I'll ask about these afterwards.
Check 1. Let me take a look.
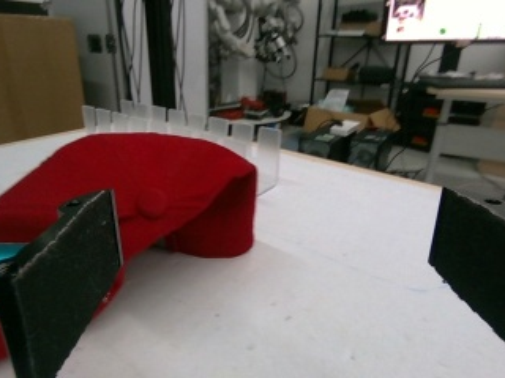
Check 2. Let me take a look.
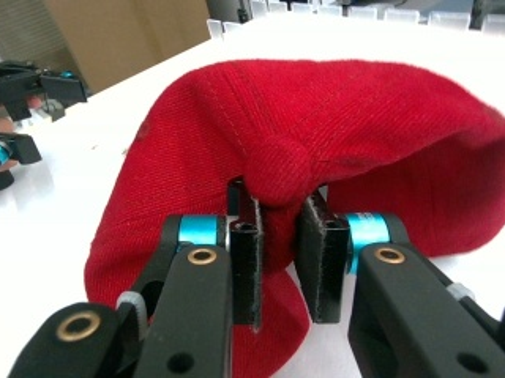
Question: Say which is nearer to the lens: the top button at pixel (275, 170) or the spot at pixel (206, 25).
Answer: The top button at pixel (275, 170)

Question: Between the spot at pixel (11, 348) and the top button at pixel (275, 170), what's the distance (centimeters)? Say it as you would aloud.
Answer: Twenty-one centimetres

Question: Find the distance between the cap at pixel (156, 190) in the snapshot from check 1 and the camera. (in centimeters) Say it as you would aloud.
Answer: Eighteen centimetres

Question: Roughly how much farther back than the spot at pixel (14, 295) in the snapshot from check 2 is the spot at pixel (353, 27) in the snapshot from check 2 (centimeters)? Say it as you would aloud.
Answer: Twenty-two centimetres

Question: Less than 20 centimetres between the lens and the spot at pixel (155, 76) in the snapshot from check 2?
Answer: Nope

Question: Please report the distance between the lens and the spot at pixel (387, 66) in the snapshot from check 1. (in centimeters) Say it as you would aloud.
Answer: Two hundred ninety-eight centimetres

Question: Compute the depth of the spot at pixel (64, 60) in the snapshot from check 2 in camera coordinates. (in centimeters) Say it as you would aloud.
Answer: Two hundred nine centimetres

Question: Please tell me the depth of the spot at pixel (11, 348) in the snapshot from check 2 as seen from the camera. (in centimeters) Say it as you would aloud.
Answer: Twenty centimetres

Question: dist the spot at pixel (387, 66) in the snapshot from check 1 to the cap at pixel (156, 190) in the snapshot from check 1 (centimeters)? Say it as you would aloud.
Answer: Three hundred twenty-two centimetres

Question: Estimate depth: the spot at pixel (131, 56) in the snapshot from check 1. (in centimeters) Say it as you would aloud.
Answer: One hundred forty-three centimetres

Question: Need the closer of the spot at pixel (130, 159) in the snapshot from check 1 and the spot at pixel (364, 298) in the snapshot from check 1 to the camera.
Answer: The spot at pixel (130, 159) in the snapshot from check 1

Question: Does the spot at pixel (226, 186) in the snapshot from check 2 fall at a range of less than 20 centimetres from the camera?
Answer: Yep

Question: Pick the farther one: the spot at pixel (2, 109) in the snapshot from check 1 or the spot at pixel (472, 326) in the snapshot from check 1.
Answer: The spot at pixel (2, 109) in the snapshot from check 1

